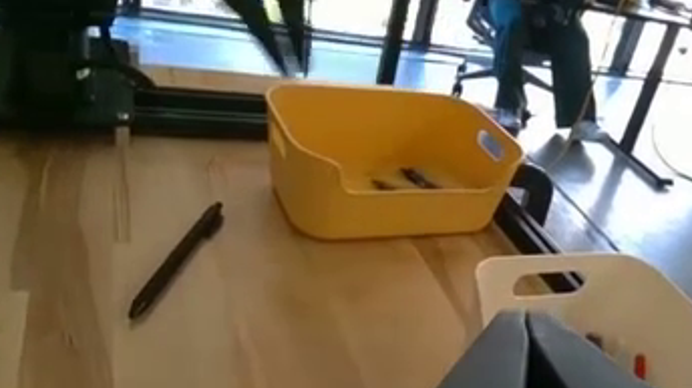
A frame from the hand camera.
[request] distance from camera to pixel (357,368)?
A) 11.4 centimetres B) 6.1 centimetres C) 39.8 centimetres D) 21.3 centimetres
[reply] C
[request] What's the depth to pixel (630,173)?
A) 1008.0 centimetres B) 544.8 centimetres C) 294.5 centimetres
[reply] C
[request] Tell me how far into the scene pixel (33,316) sits, measured from the camera.
A) 8.5 centimetres B) 40.4 centimetres C) 24.0 centimetres D) 14.3 centimetres
[reply] B
[request] How far away does pixel (347,284) sit from the point where this was shot?
A) 75.6 centimetres B) 47.3 centimetres
[reply] B
[request] Tell me how far it is between pixel (435,340) and pixel (580,177).
A) 506.8 centimetres B) 1947.1 centimetres C) 993.3 centimetres D) 258.5 centimetres
[reply] D
[request] Pixel (471,179) or pixel (580,177): which one is farther away from the camera?
A) pixel (580,177) B) pixel (471,179)
[reply] A
